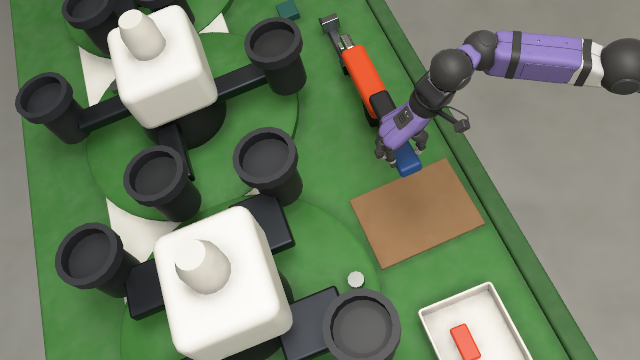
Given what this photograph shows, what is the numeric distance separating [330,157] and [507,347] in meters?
0.660

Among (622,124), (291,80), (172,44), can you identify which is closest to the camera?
(172,44)

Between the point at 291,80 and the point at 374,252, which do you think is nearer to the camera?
the point at 374,252

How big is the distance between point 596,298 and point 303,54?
1381mm

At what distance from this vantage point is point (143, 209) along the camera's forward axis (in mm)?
1587

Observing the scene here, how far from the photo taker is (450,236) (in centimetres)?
141.1

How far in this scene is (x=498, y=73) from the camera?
1.069 metres

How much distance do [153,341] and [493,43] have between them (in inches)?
40.50

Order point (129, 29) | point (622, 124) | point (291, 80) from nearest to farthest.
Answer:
point (129, 29) → point (291, 80) → point (622, 124)

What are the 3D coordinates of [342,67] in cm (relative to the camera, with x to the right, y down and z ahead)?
(6.5, -32.3, 165.7)

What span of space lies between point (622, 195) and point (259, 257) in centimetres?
172.9

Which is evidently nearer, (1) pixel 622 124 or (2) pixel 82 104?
(2) pixel 82 104

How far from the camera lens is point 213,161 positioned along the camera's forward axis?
161.6cm

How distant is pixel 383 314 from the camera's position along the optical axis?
112.9 centimetres

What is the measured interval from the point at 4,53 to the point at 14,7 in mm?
1370

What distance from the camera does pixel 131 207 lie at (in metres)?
1.598

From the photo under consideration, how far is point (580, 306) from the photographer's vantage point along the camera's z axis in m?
2.105

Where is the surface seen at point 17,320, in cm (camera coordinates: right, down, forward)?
(-131.9, 61.3, 251.6)

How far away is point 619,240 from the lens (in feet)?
7.177

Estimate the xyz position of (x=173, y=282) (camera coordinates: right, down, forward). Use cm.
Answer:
(-28.8, 20.2, 113.5)

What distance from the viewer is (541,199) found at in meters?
2.320

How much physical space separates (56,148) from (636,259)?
206.3 cm

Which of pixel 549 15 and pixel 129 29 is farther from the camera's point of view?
pixel 549 15
